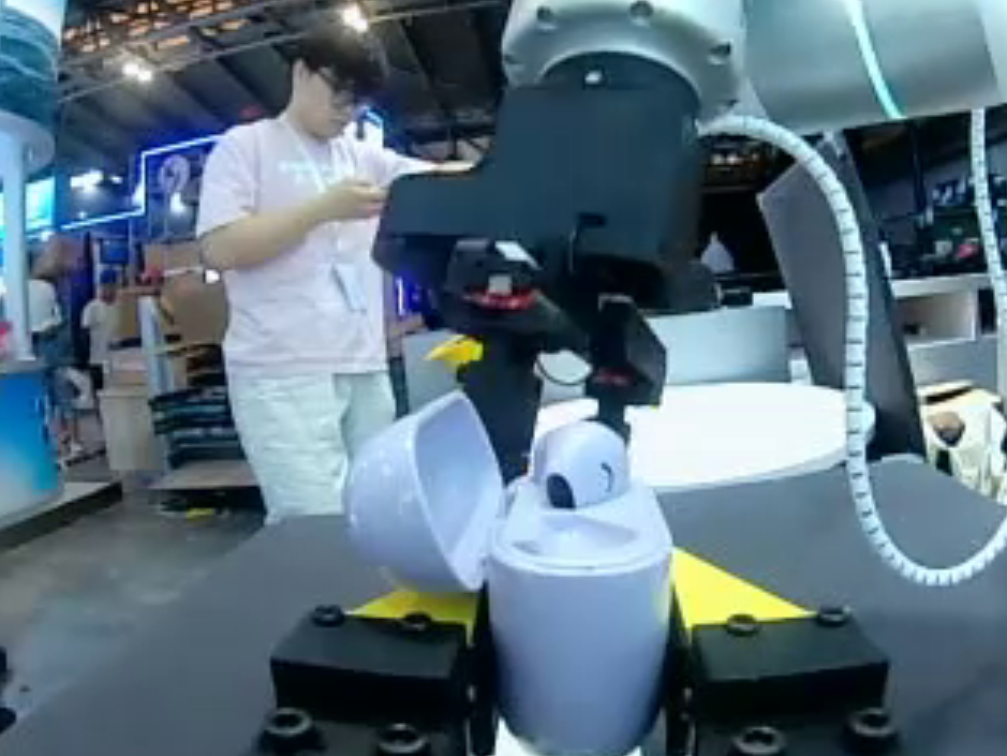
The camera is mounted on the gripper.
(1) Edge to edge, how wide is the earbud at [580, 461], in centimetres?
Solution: roughly 1.4 cm
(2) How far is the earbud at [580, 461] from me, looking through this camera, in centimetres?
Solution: roughly 9.6 cm
